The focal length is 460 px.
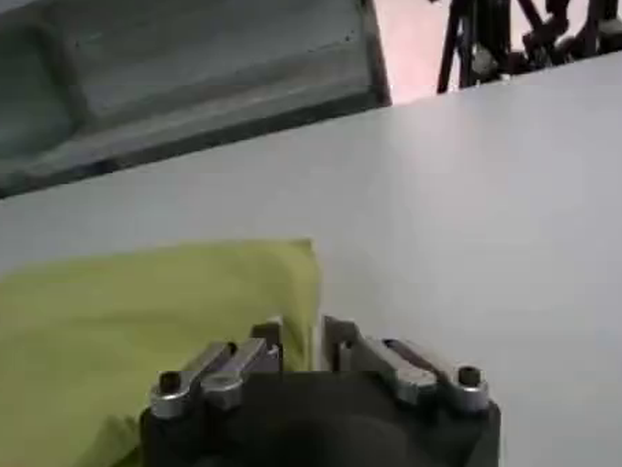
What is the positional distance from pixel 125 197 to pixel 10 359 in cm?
28.8

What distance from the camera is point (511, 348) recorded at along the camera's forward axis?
8.05 inches

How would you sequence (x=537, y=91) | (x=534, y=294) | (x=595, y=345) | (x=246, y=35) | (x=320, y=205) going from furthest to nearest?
(x=246, y=35)
(x=537, y=91)
(x=320, y=205)
(x=534, y=294)
(x=595, y=345)

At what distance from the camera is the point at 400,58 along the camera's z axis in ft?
4.176

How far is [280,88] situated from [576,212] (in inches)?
33.96

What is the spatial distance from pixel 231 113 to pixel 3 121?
607mm

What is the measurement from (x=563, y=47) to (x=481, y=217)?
918 millimetres

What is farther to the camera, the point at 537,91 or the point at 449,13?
the point at 449,13

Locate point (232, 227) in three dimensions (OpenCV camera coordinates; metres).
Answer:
(-0.066, -0.005, 0.380)

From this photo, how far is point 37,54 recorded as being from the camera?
4.163 feet

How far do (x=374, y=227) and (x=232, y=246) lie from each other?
101 millimetres

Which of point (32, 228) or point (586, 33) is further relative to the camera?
point (586, 33)

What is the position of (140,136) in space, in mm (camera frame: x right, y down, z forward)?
(-408, -231, 1070)

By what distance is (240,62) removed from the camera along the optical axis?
4.283 feet

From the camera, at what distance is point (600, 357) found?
7.43 inches

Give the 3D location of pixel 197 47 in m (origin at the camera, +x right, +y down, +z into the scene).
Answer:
(-0.328, -0.533, 1.292)

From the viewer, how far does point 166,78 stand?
4.422ft

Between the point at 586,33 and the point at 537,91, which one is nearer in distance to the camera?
the point at 537,91

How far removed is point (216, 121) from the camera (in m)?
1.031

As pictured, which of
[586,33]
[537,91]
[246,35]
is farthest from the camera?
[246,35]

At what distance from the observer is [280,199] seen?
1.310ft

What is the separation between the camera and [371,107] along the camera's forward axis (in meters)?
1.296

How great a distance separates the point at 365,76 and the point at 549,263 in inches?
30.62
